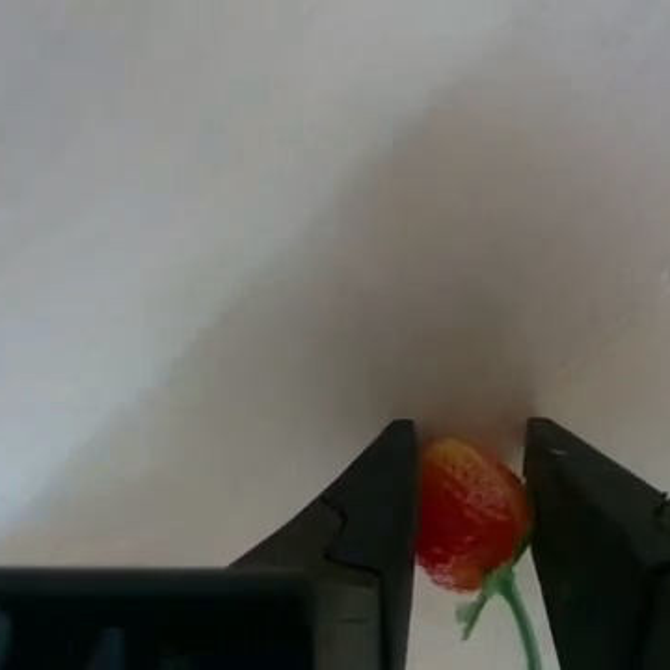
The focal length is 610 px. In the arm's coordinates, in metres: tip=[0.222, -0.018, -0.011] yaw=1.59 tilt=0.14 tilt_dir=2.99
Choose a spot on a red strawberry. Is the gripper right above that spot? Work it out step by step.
Red strawberry: at (468, 516)
Spot straight below the gripper: (453, 446)
Error right in the picture ≈ 0.000 m
Error up in the picture ≈ -0.002 m
Picture right, in the arm's axes = (cos(yaw), sin(yaw)) = (cos(1.59), sin(1.59)) = (-0.019, 1.000)
Picture up, in the arm's axes = (-sin(yaw), cos(yaw)) = (-1.000, -0.019)
Move = error right · picture right + error up · picture up = 0.000 · (-0.019, 1.000) + (-0.002) · (-1.000, -0.019) = (0.002, 0.000) m
Target = tip + move = (0.222, -0.018) + (0.002, 0.000) = (0.224, -0.018) m
Distance to move = √(0.002² + 0.000²) = 0.002 m
Lined up (within 0.02 m)? 0.002 < 0.02, so yes
